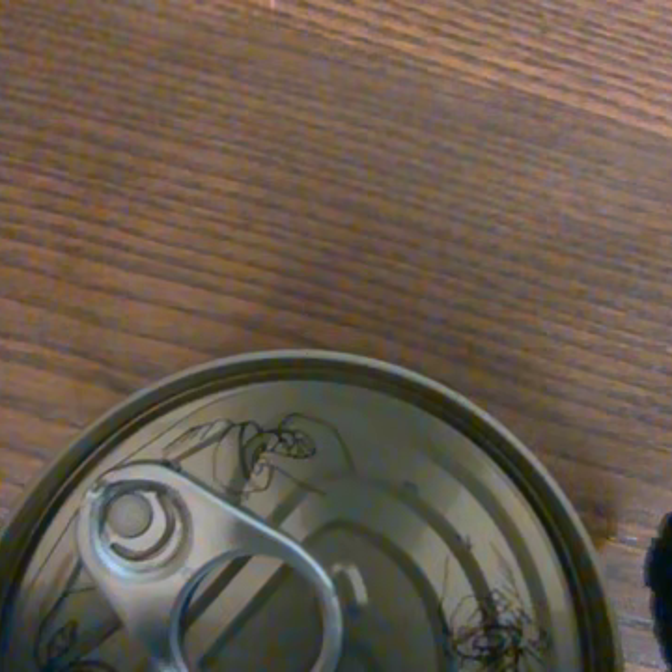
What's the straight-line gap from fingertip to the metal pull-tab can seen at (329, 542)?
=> 2.4 cm
